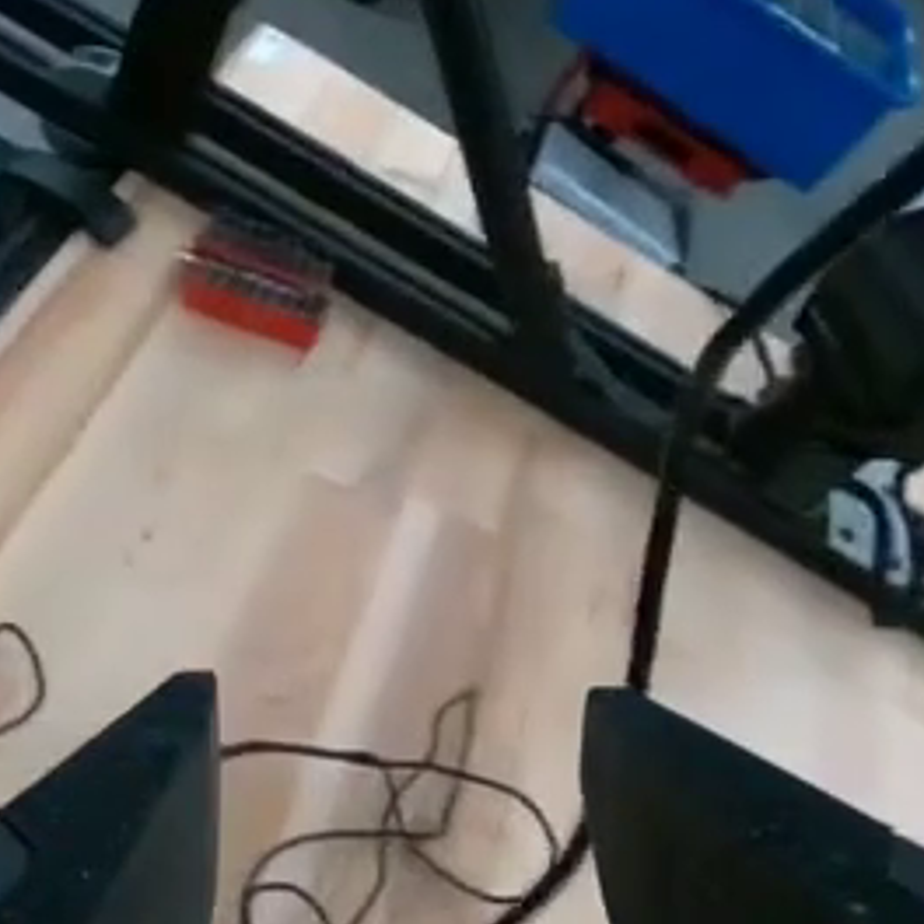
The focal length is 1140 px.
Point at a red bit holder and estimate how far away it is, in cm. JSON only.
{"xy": [253, 278], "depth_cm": 51.2}
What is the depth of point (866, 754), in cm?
52.5
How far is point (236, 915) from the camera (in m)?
0.361
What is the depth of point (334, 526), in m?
0.469
